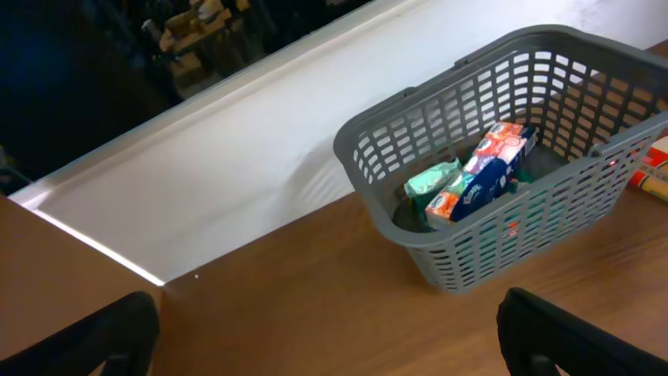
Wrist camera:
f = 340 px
Query: Would you say the spot at pixel x=53, y=114 sits under 50 cm away from the camera? Reply YES or NO.
Result: NO.
Query: What's the depth to the spot at pixel x=641, y=260?
Result: 54.7 cm.
Query: Please report the distance between the lens and the spot at pixel x=429, y=156.
Result: 69.0 cm.
Query: What's the depth of the spot at pixel x=158, y=174 in this frame?
Result: 70.4 cm.
Query: In this picture, how far from the camera is the spot at pixel x=1, y=218?
Result: 62.4 cm.
Query: Let me know the depth of the spot at pixel x=640, y=187.
Result: 60.8 cm.
Query: Straight-line distance, the spot at pixel x=158, y=174 to the spot at pixel x=640, y=187?
Result: 92.9 cm.
Query: The spot at pixel x=312, y=138 — depth?
Result: 74.3 cm.
